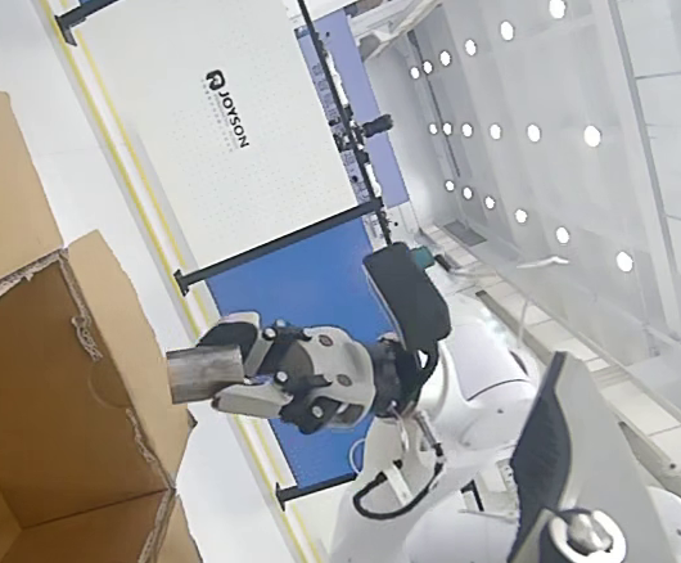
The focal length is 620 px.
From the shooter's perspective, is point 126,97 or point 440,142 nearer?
point 126,97

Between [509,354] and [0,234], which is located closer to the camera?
[0,234]

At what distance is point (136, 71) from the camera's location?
2.969 m

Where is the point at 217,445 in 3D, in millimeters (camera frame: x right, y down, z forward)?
(-630, 847, 3097)

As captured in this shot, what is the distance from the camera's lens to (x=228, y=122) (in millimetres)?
3017

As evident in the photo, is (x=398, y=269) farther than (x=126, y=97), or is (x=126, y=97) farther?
(x=126, y=97)

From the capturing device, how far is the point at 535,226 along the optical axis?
27.172 ft

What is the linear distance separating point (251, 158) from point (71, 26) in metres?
1.076

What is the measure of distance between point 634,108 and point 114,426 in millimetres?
6909

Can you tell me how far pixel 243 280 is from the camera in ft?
10.765

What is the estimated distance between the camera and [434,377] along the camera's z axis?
48.1cm

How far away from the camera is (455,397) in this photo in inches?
19.58

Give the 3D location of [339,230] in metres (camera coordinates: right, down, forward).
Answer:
(-0.007, -0.255, 3.197)

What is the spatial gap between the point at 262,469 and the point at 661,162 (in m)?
5.058

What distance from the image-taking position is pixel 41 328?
0.466 meters

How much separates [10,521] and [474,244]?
8.025 metres

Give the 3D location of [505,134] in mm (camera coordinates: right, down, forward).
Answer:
(2040, -1823, 8186)

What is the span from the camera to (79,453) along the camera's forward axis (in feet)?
1.626

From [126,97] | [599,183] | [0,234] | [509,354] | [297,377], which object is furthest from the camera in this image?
[599,183]

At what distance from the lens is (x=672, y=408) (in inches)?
267.54

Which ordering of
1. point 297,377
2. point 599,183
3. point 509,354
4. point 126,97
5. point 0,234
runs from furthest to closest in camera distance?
1. point 599,183
2. point 126,97
3. point 509,354
4. point 297,377
5. point 0,234

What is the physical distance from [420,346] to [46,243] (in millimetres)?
271

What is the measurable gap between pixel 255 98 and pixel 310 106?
26.6cm
